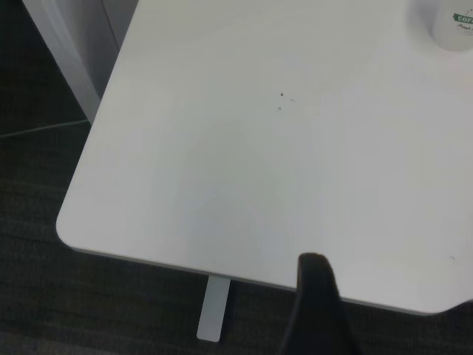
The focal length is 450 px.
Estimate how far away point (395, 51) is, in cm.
58.8
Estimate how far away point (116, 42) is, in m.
0.71
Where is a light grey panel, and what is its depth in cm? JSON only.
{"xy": [77, 52], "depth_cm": 56.3}
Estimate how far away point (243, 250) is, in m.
0.48
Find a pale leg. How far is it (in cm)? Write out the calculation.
Position in the image: (213, 306)
Edge pixels: (202, 307), (225, 311)
Size in the image = sqrt((225 - 202)^2 + (311 - 307)^2) = 23 px
True size: about 7.0 cm
Depth = focal length * true size / size in the image = 450 * 7.0 / 23 = 137.0 cm
